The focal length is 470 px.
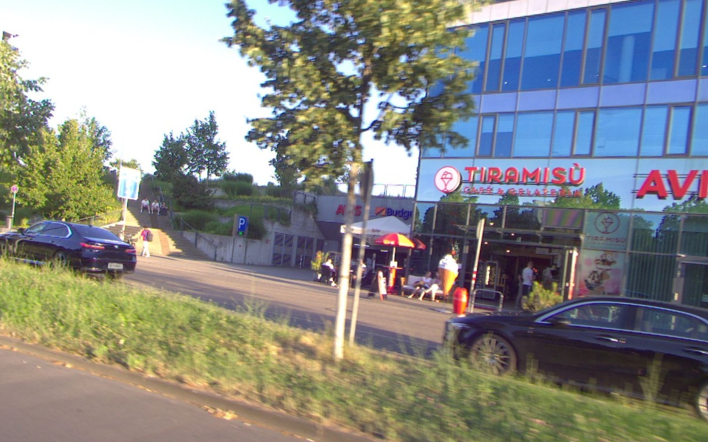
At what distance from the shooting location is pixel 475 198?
18.9 metres

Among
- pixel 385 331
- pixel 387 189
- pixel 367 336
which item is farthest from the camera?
pixel 387 189

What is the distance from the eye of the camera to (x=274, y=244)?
108 ft

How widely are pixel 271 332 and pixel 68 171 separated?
29708 mm

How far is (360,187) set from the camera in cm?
699

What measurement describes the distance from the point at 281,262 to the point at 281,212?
3594 mm

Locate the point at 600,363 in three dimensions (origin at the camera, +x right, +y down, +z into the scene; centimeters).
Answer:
(325, 182, 635)

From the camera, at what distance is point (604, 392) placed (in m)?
6.27

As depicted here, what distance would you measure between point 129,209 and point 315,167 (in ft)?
106

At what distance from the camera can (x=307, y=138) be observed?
608 centimetres

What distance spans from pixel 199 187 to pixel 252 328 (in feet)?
101

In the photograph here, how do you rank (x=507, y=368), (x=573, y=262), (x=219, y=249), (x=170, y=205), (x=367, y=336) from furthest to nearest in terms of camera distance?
(x=170, y=205) > (x=219, y=249) > (x=573, y=262) > (x=367, y=336) > (x=507, y=368)

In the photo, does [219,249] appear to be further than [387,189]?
No

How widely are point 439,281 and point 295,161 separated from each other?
13.8 meters

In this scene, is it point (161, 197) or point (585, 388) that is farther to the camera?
point (161, 197)

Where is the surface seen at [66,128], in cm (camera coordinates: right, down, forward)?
(-2015, -624, 3264)

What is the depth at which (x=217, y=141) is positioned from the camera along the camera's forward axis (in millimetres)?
40878

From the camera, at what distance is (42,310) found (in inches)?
265

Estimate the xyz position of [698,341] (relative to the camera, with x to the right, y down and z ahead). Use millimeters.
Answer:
(4244, 1450, 6013)

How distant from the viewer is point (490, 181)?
724 inches

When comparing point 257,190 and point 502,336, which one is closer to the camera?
point 502,336

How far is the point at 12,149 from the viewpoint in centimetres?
1078

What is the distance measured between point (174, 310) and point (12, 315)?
7.44 feet
